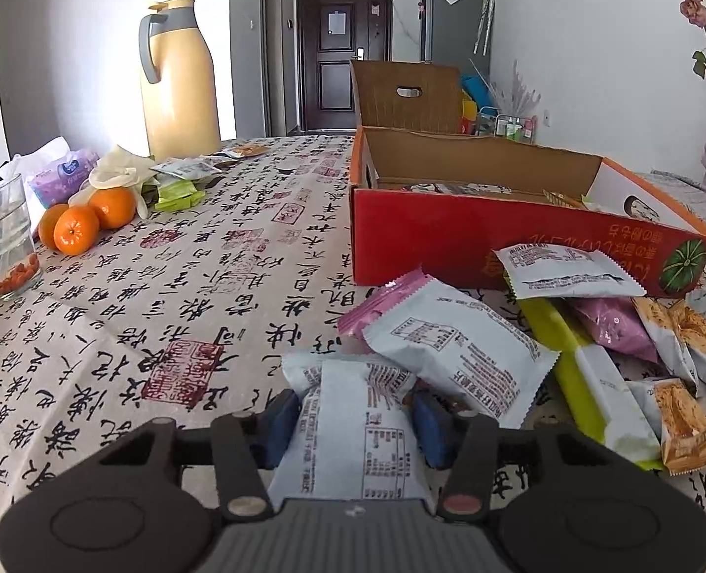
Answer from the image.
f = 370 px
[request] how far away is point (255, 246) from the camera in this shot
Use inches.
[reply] approx. 11.8 inches
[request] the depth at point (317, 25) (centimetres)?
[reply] approx. 374.1 centimetres
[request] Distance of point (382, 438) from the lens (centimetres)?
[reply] approx. 11.3 centimetres
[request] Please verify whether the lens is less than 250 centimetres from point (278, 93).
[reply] no
